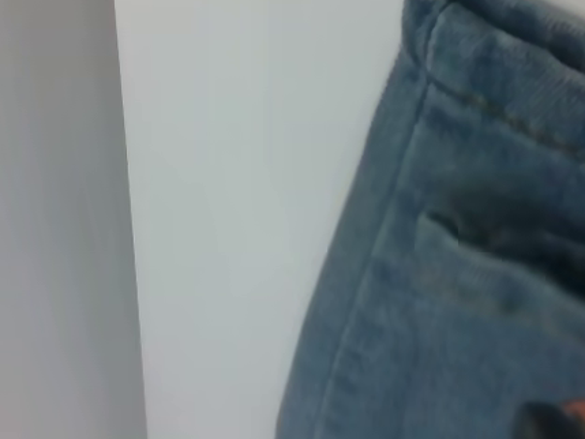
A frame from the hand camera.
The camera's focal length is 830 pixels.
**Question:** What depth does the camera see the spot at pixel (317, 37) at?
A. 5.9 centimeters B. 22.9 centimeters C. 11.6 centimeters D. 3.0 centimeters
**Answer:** B

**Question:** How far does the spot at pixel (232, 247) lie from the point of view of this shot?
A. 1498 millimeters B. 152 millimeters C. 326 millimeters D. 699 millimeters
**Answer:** C

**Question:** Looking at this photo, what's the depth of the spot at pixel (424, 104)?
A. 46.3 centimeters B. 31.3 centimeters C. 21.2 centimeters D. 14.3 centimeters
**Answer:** C

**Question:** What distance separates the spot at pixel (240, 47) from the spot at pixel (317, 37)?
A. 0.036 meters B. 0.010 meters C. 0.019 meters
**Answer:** A

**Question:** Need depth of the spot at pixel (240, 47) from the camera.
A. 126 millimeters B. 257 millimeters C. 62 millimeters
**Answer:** B

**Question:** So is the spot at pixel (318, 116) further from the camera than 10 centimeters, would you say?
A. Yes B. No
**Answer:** A

